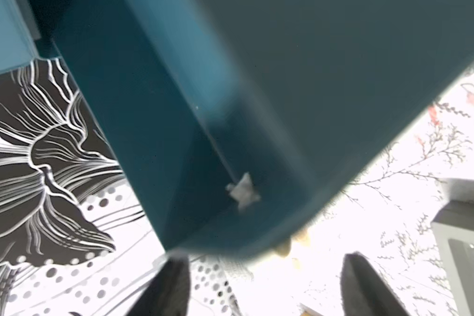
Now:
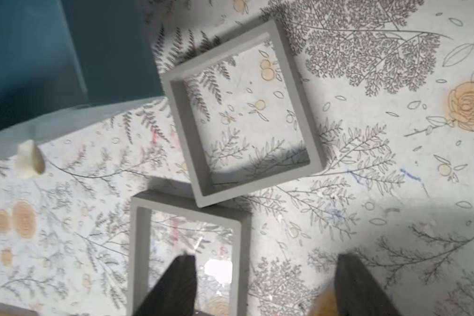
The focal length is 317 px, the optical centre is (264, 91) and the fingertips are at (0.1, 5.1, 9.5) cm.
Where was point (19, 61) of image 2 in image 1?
[214, 66]
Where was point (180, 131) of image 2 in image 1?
out of view
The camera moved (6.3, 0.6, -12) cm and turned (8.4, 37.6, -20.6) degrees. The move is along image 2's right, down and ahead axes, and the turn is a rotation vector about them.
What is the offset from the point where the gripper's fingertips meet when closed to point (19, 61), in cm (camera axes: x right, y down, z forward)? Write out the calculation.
Same point in image 1: (214, 66)
Lens distortion: small
With the camera's turn undone = (214, 66) rotated by (-8.4, -37.6, 20.6) degrees = (-53, 42)
Shift in x = -53 − 19 = -72 px
Pixels from centre = -53 − 264 = -317 px
Depth = (focal length × move right − pixels from centre × move ahead) ÷ shift = (317 × 6.3 − (-317) × (-12)) ÷ (-72) = (1997.1 − 3804) ÷ (-72) = -1806.9 ÷ (-72) = 25.1 cm
Right of the camera ≈ -19.5 cm
Down from the camera ≈ -2.2 cm
Offset = (right, down, depth) − fingertips = (-19.5, -2.2, 25.1) − (0.1, 5.1, 9.5) = (-19.6, -7.3, 15.6) cm
Between the fingers? no
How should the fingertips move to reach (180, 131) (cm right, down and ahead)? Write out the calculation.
Same point in image 1: out of view, so can't triangulate
Depth ≈ 26.2 cm
Right of the camera ≈ -7.0 cm
Down from the camera ≈ 3.1 cm
Offset = (right, down, depth) − fingertips = (-7.0, 3.1, 26.2) − (0.1, 5.1, 9.5) = (-7.1, -2.0, 16.7) cm
Between the fingers? no
